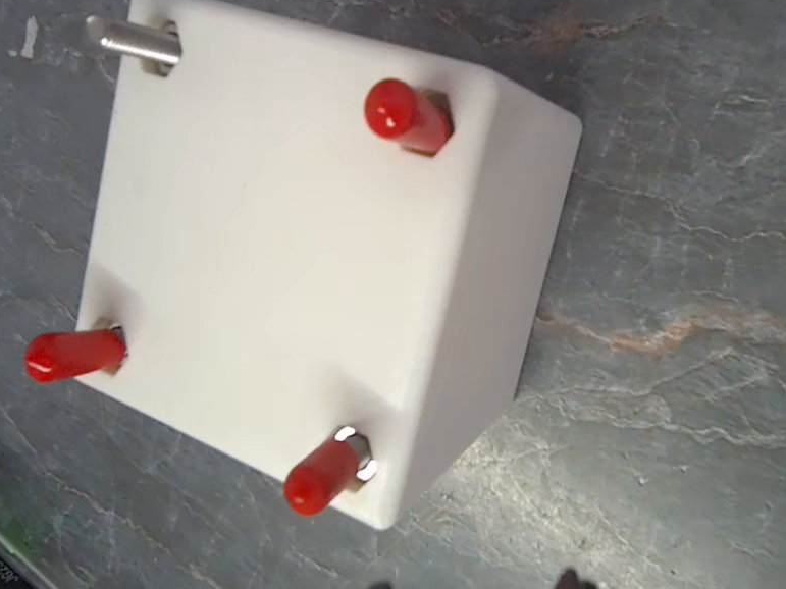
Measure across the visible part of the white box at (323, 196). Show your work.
True size ~ 10.6 cm
Endpoints: (256, 466), (363, 37)
Size in the image = sqrt((363 - 256)**2 + (466 - 37)**2) = 442 px
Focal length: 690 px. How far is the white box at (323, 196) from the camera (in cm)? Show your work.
Depth = focal length * true size / size in the image = 690 * 10.6 / 442 = 16.5 cm
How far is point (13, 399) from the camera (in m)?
0.363
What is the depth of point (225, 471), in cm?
32.0
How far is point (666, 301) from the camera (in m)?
0.250
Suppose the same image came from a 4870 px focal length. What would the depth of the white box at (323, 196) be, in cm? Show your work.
Depth = focal length * true size / size in the image = 4870 * 10.6 / 442 = 116.8 cm
